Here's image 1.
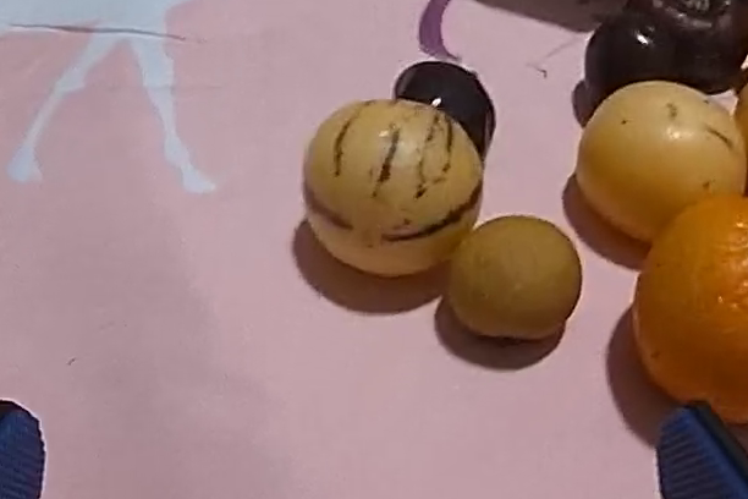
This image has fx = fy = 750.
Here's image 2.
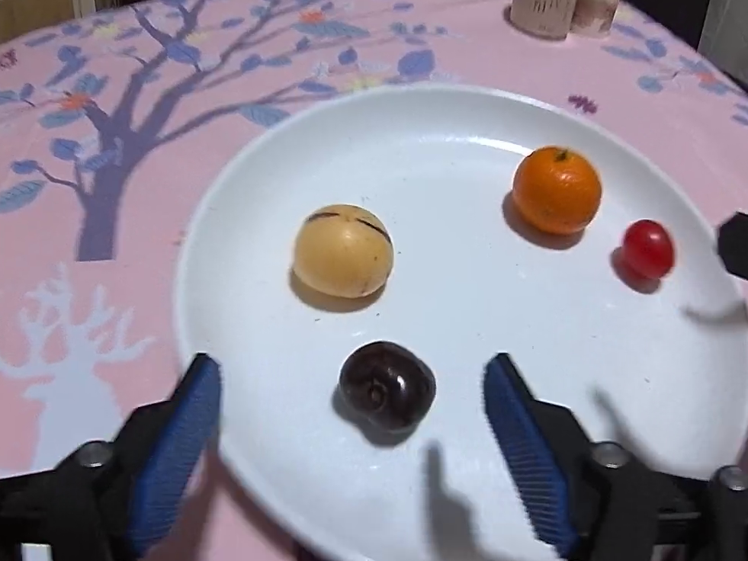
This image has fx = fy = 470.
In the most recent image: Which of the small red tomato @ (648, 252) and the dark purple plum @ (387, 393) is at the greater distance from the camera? small red tomato
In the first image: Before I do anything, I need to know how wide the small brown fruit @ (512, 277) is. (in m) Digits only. 0.03
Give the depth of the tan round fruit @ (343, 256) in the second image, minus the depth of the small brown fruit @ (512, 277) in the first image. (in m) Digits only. 0.03
